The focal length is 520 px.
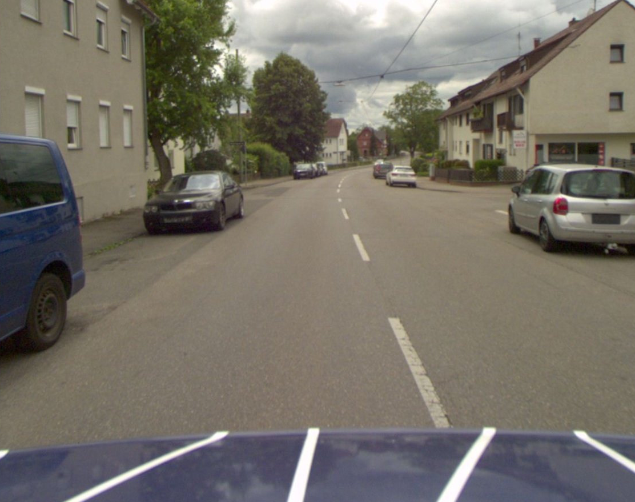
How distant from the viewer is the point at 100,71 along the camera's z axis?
1476 centimetres

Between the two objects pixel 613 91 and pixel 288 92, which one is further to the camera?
pixel 288 92

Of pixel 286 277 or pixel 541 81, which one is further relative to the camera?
pixel 541 81

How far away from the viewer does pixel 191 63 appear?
98.7 ft

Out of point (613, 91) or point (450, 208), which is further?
point (613, 91)

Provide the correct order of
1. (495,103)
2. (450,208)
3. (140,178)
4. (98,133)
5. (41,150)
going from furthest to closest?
(495,103) → (450,208) → (140,178) → (98,133) → (41,150)

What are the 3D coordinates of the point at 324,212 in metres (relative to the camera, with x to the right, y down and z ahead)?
(0.25, -1.36, 17.68)

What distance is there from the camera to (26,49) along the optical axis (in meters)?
11.0

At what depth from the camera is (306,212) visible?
681 inches

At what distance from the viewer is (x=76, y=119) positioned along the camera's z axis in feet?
44.8

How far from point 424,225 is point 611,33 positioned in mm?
23213

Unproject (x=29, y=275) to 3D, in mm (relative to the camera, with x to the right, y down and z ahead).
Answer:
(-2399, 183, 4396)

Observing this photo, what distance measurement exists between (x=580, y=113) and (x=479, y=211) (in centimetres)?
1590

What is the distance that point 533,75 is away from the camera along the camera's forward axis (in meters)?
29.8

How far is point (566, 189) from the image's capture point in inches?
353

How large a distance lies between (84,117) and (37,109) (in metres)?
2.21

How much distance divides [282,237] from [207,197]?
2.37m

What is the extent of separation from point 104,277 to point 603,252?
807 centimetres

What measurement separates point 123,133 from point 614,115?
88.3ft

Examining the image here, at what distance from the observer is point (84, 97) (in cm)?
1378

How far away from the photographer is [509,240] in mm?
11779

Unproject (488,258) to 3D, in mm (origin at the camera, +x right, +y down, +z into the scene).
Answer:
(3046, 92, 9416)

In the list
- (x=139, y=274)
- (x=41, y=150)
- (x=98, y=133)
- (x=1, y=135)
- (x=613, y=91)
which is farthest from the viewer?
(x=613, y=91)
